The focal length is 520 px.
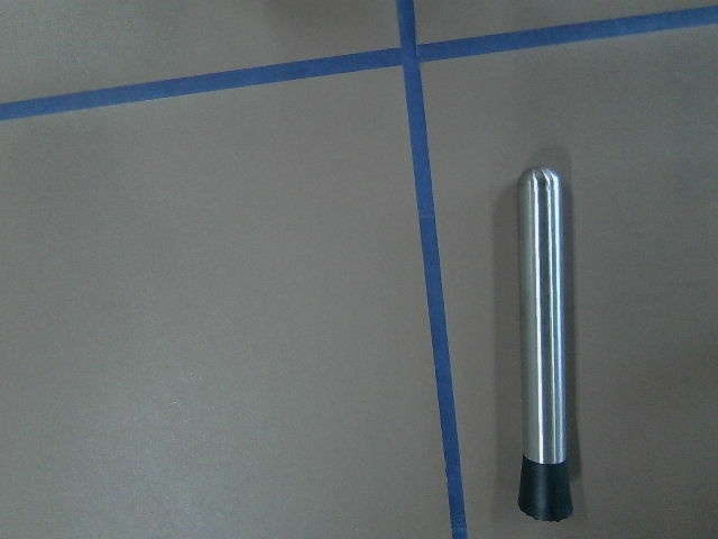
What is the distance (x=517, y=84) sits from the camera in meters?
0.30

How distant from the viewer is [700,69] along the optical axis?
295 millimetres

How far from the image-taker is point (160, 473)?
345mm

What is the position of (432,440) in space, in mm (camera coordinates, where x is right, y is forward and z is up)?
(47, 334, -108)

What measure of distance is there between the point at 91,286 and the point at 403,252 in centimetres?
19.7

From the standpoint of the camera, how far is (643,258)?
31.2 centimetres

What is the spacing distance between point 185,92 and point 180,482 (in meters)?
0.25

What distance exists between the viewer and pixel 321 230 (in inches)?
12.48

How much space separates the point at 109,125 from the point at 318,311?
0.551ft

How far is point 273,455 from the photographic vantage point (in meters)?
0.34

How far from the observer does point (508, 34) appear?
29.6cm

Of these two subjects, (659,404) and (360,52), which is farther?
(659,404)

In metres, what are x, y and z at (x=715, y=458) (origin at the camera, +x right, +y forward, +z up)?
(0.225, 0.328, -0.118)

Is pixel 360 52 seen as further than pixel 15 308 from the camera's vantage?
No

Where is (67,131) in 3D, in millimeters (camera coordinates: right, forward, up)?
(-176, 314, 85)

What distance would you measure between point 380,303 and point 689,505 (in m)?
0.24

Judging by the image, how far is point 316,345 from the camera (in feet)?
1.07

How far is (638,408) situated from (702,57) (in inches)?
8.26

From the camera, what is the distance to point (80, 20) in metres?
0.30

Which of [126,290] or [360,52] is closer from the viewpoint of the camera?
[360,52]

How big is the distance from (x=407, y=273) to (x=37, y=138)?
0.24 m
